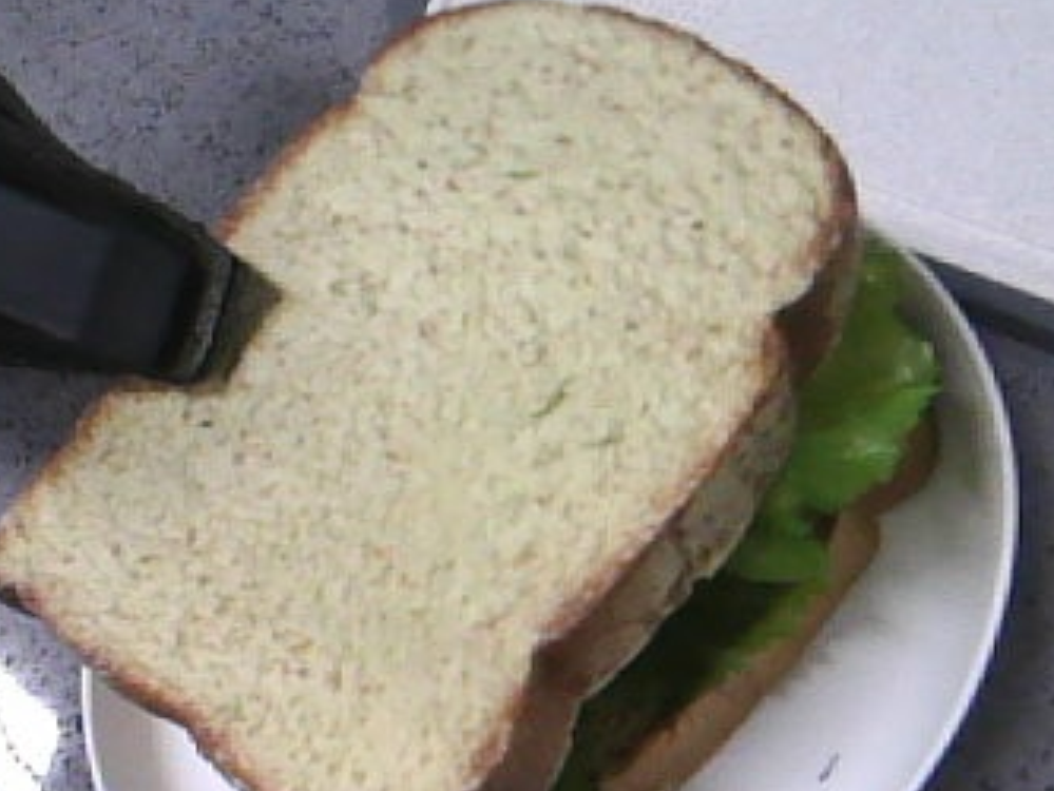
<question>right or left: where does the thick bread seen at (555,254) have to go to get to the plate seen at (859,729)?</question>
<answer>right</answer>
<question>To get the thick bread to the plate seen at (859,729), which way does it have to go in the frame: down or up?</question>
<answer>down</answer>
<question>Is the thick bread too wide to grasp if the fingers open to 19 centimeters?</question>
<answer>no</answer>
